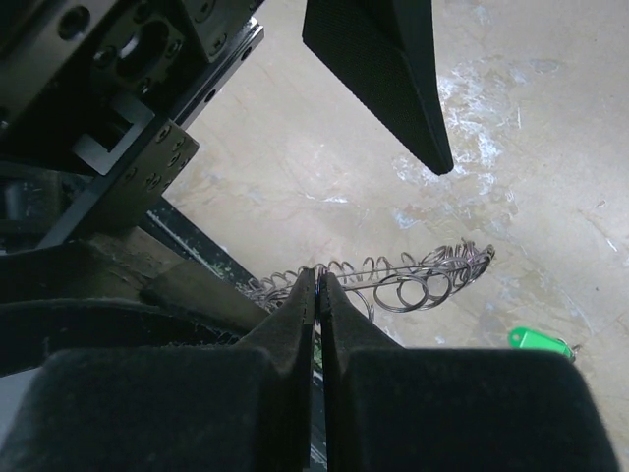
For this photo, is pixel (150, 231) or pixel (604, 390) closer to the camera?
pixel (604, 390)

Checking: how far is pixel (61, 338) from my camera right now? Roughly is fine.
around 77 millimeters

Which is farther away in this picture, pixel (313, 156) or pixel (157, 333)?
pixel (313, 156)

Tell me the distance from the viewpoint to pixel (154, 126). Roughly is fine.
around 101 millimeters

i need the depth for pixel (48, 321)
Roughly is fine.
around 71 millimeters

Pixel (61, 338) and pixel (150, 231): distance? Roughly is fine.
around 416 millimeters

